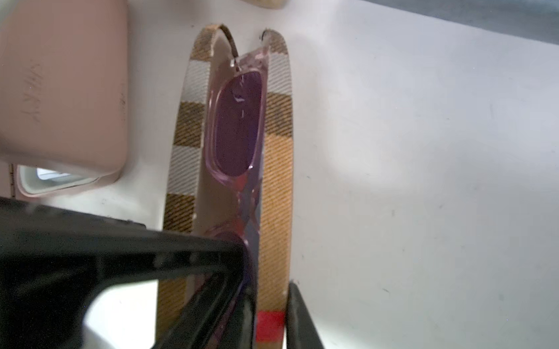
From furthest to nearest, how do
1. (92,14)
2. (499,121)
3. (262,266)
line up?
(499,121)
(92,14)
(262,266)

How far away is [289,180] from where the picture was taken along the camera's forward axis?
0.079 meters

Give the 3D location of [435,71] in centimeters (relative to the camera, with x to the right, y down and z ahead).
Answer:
(9.6, -6.0, 14.5)

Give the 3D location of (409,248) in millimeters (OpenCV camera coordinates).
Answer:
(71, 38, 129)

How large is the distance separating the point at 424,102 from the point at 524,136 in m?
0.055

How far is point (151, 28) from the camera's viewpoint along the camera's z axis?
0.156 m

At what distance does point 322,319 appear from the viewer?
0.410 ft

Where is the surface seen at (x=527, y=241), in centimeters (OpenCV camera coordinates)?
(13.0, 3.3, 12.9)

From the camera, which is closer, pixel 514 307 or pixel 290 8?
pixel 514 307

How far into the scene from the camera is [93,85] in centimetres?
11.7

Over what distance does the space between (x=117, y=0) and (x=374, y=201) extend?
19.9 cm

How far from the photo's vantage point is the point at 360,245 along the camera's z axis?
0.427 ft

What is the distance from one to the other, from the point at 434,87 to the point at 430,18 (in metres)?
0.044

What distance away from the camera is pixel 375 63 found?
0.482 feet

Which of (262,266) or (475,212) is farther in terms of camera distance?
(475,212)

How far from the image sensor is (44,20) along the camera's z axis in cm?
9.1

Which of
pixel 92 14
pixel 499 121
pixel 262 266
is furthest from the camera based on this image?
pixel 499 121

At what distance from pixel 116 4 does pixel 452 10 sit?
208 millimetres

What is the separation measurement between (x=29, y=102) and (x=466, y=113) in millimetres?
223

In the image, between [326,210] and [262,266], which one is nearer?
[262,266]

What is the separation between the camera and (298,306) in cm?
7.5

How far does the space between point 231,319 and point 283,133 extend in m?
0.061

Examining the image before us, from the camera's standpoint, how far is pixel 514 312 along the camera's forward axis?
12.4 centimetres
